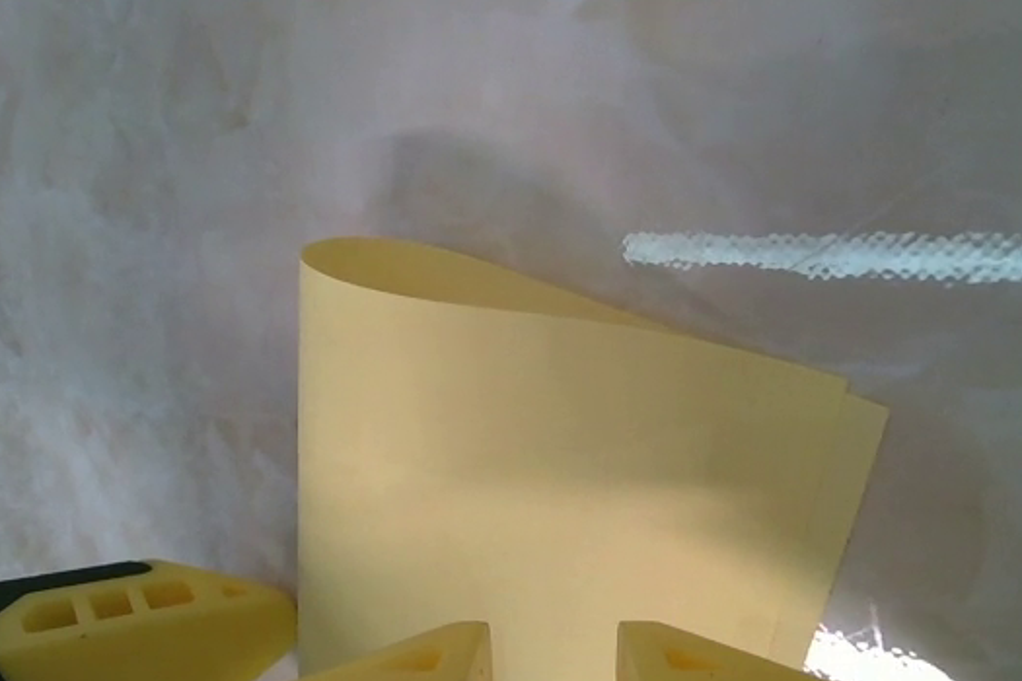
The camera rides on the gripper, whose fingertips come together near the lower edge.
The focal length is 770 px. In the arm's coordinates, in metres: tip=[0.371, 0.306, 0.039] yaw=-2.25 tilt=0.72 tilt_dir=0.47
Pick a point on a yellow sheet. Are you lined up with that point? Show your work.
Yellow sheet: at (536, 462)
Going straight down, the gripper lands at: (658, 585)
Offset right in the picture ≈ -0.016 m
Offset up in the picture ≈ 0.018 m
Picture right, in the arm's axes = (cos(yaw), sin(yaw)) = (cos(-2.25), sin(-2.25)) = (-0.628, -0.778)
Picture up, in the arm's axes = (-sin(yaw), cos(yaw)) = (0.778, -0.628)
Move = offset right · picture right + offset up · picture up = -0.016 · (-0.628, -0.778) + 0.018 · (0.778, -0.628) = (0.024, 0.001) m
Goal = tip + move = (0.371, 0.306) + (0.024, 0.001) = (0.395, 0.307) m
Length of the move = √(0.024² + 0.001²) = 0.024 m
Lined up (within 0.02 m)? 0.024 ≥ 0.02, so no
